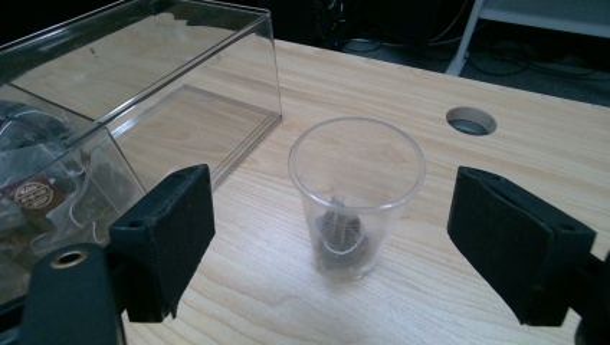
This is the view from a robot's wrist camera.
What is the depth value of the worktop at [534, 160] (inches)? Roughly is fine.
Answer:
Close to 11 inches.
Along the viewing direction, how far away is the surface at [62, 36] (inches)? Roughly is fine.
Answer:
I'd say 10 inches.
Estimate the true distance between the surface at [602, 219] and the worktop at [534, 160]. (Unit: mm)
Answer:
It's about 68 millimetres.
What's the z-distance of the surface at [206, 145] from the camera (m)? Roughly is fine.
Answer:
Estimated at 0.25 metres.
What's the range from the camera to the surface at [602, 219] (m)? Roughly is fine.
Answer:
Estimated at 0.24 metres.
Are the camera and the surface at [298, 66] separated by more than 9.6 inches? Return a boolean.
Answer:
True
